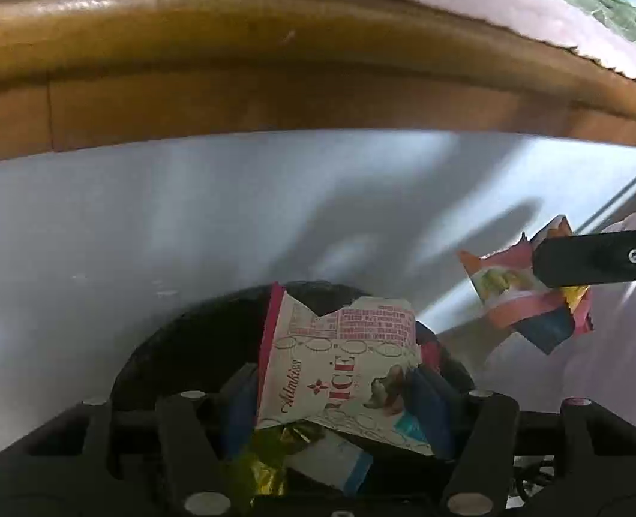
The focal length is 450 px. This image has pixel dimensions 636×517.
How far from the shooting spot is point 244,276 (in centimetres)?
32.0

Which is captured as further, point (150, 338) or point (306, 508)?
point (150, 338)

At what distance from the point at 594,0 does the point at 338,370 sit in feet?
1.723

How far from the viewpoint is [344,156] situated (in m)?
0.240

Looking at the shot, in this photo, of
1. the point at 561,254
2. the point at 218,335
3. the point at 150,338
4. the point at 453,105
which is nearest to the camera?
the point at 561,254

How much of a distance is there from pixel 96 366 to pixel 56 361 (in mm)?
43

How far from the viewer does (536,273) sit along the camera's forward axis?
159mm

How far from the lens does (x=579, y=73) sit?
0.202m

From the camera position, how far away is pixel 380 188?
29.0 cm

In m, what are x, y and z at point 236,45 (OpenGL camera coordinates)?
(-0.024, 0.061, -0.119)

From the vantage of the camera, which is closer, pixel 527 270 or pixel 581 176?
pixel 527 270

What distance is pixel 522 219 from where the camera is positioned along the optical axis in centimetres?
49.8

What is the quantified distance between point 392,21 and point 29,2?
0.357 feet

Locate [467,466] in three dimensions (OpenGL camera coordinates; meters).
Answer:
(0.025, -0.035, -0.068)

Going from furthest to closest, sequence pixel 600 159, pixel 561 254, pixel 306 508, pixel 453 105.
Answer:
1. pixel 600 159
2. pixel 453 105
3. pixel 561 254
4. pixel 306 508

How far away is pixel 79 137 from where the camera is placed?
5.33 inches

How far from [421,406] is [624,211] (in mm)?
810

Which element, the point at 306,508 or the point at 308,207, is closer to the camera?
the point at 306,508

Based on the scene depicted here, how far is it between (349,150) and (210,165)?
0.077 m

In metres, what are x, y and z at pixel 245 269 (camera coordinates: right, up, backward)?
(-0.051, -0.007, -0.312)

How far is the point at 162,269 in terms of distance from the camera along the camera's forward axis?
0.262 meters

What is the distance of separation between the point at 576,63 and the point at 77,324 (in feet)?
1.104

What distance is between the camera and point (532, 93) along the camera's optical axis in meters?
0.210
